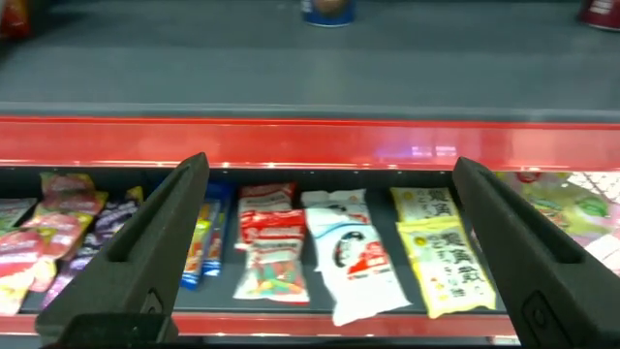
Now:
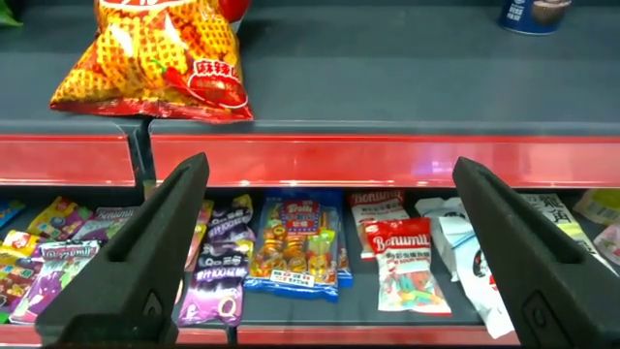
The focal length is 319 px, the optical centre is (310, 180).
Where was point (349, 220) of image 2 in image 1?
[234, 212]
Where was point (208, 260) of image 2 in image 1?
[86, 249]
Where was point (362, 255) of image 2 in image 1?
[236, 245]
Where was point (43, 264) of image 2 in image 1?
out of view
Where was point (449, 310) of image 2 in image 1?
[307, 299]
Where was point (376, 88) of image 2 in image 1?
[113, 76]
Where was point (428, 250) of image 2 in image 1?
[298, 241]
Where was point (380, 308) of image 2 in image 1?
[235, 296]
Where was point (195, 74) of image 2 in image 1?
out of view
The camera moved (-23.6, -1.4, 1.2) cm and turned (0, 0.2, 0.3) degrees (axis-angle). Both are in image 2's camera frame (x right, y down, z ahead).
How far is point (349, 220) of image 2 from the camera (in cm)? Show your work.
Same point in image 1: (234, 212)
Lens distortion: small
With the camera's turn undone = (234, 212) rotated by (0, -0.2, -0.3) degrees = (233, 212)
Shift in x = 233 − 349 = -116 px
Pixels from centre = 233 − 310 = -77 px
Depth = (focal length × move right − pixels from centre × move ahead) / shift = (319 × (-23.6) − (-77) × 1.2) / (-116) = (-7528.4 − (-92.4)) / (-116) = -7436 / (-116) = 64.1 cm
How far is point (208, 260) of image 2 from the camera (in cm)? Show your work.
Same point in image 1: (86, 249)
Lens distortion: small
With the camera's turn undone = (86, 249) rotated by (0, -0.2, -0.3) degrees = (85, 250)
Shift in x = 85 − 208 = -123 px
Pixels from centre = 85 − 310 = -225 px
Depth = (focal length × move right − pixels from centre × move ahead) / shift = (319 × (-23.6) − (-225) × 1.2) / (-123) = (-7528.4 − (-270)) / (-123) = -7258.4 / (-123) = 59.0 cm
